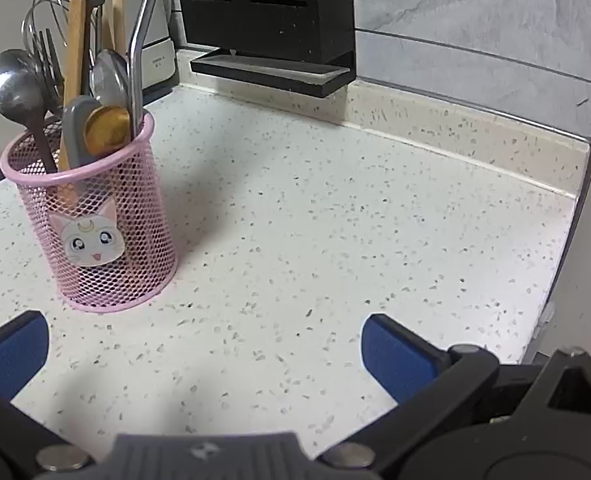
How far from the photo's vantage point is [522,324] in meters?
0.251

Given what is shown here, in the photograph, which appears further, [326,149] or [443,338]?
[326,149]

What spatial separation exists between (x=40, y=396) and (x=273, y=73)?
0.318 metres

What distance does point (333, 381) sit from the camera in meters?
0.232

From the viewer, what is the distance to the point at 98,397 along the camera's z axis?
0.736ft

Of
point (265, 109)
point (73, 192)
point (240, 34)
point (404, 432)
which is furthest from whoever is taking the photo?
point (265, 109)

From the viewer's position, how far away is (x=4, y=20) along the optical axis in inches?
13.56

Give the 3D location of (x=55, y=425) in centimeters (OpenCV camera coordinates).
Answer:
(-11.5, 9.6, 21.0)

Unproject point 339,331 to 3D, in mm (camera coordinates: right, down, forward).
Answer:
(24, 48, 257)

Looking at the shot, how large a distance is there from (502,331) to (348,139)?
0.231 m

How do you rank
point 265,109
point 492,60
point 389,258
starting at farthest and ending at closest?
point 265,109, point 492,60, point 389,258

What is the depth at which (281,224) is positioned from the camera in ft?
1.088

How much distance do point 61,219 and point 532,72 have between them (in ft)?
1.088

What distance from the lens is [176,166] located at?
0.401 metres

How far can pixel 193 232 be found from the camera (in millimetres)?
328

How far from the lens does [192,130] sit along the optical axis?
451 mm

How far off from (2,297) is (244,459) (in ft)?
0.954

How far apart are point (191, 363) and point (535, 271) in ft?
0.697

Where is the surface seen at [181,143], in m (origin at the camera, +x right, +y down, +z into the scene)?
(-0.104, -0.088, 0.433)

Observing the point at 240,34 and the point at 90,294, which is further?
the point at 240,34

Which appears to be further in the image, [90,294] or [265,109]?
[265,109]

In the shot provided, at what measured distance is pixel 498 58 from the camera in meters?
0.331

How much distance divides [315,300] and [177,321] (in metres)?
0.078
